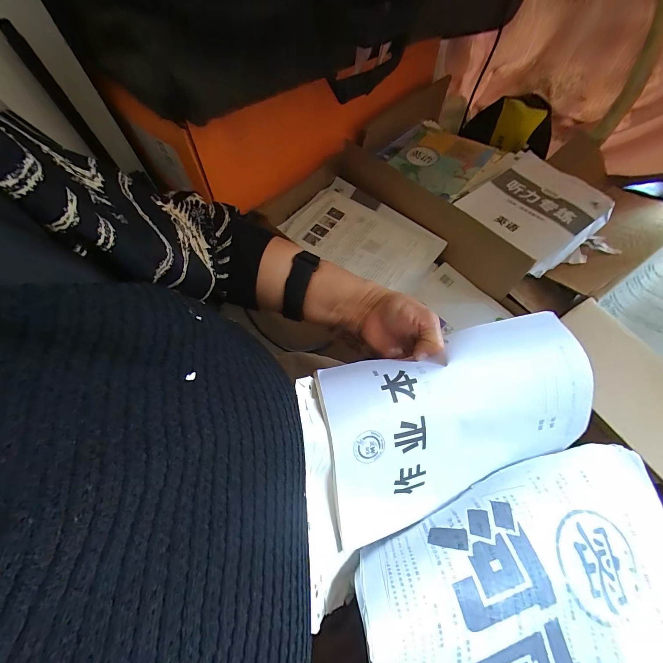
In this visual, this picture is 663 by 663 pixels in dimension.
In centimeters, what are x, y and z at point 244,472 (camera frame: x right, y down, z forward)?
(-4.9, 8.0, 17.3)

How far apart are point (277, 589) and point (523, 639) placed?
0.701 ft

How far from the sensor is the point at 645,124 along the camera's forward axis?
76.7cm

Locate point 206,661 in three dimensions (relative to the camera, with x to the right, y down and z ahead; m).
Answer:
(-0.052, 0.138, 0.128)

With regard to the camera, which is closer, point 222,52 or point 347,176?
point 222,52

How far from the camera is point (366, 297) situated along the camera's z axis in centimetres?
34.0

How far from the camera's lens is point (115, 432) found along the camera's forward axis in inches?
5.44

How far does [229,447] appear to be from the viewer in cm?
17.2

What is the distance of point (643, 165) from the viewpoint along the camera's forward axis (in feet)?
2.639

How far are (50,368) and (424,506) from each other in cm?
31.7

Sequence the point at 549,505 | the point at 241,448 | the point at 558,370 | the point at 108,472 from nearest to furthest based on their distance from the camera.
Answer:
the point at 108,472
the point at 241,448
the point at 549,505
the point at 558,370

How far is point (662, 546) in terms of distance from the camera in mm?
289

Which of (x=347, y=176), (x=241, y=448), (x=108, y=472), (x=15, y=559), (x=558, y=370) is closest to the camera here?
(x=15, y=559)

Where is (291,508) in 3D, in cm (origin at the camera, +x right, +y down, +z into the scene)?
(-2.6, 11.3, 19.4)

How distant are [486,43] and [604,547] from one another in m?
1.524

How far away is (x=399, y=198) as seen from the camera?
0.687 meters

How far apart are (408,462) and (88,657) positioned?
0.767ft

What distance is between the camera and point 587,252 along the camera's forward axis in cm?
64.0

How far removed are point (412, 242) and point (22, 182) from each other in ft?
1.982

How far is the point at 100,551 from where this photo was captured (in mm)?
122

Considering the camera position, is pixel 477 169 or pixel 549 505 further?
pixel 477 169

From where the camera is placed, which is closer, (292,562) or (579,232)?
(292,562)

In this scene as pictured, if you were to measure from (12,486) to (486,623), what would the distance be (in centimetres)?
31.0
